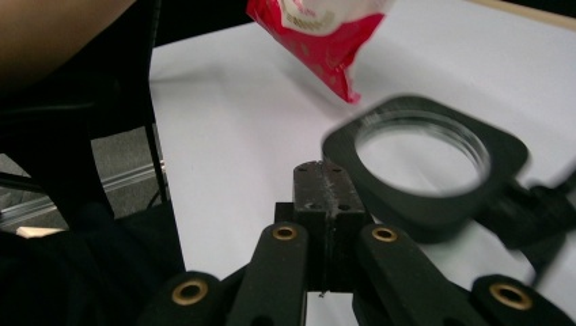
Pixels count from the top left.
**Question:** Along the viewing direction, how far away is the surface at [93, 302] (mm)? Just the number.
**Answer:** 257

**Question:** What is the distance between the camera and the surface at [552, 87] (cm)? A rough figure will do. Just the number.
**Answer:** 29

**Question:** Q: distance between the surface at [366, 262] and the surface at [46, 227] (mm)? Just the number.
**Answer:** 1447

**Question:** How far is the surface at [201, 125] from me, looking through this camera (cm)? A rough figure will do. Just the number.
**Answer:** 31

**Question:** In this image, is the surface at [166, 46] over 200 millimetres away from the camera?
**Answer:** yep

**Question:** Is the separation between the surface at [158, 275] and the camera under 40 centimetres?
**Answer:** yep

